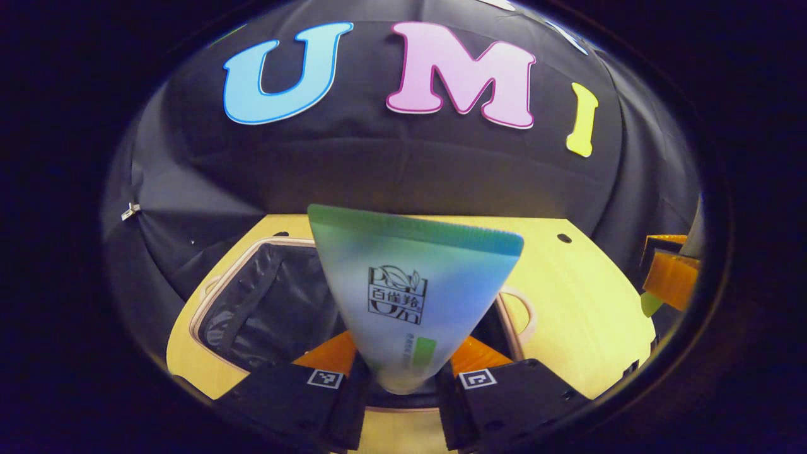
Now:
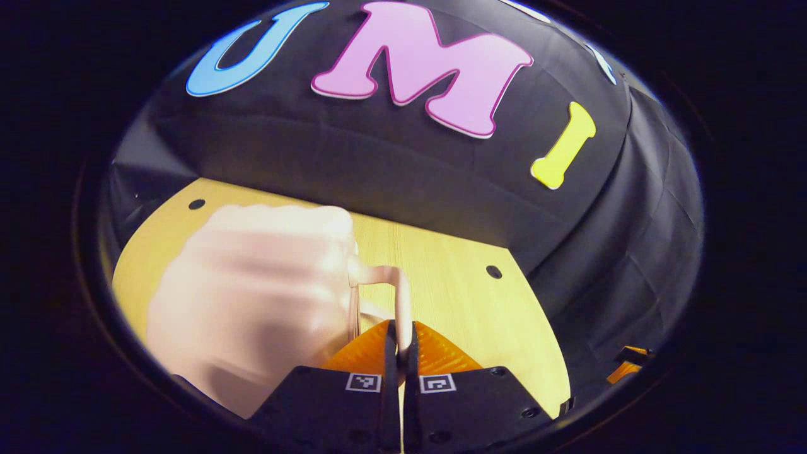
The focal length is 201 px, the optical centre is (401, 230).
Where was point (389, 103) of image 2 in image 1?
[454, 113]
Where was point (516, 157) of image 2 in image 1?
[553, 138]
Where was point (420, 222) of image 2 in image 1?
[496, 210]
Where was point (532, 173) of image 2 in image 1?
[568, 147]
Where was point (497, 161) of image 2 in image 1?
[541, 144]
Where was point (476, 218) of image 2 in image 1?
[538, 196]
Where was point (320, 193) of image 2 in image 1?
[407, 204]
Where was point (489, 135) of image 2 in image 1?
[531, 125]
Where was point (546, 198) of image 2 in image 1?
[585, 166]
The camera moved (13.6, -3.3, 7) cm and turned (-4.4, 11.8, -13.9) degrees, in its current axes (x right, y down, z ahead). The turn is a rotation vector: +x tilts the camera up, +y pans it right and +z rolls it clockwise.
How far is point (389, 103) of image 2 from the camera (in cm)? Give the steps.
Match in image 1: (454, 113)
Lens distortion: too large to triangulate
Depth ≈ 30.3 cm
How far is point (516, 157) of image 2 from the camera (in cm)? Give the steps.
Match in image 1: (553, 138)
Lens distortion: too large to triangulate
Depth ≈ 39.4 cm
